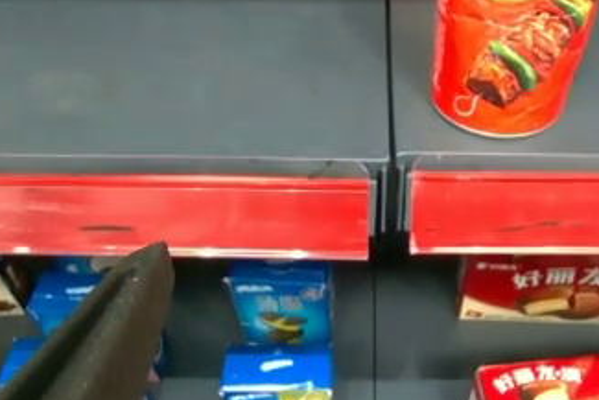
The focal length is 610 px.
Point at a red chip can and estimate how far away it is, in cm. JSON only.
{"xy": [516, 35], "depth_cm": 24.3}
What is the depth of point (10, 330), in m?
0.623
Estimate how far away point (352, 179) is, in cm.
27.6
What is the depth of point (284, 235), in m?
0.285
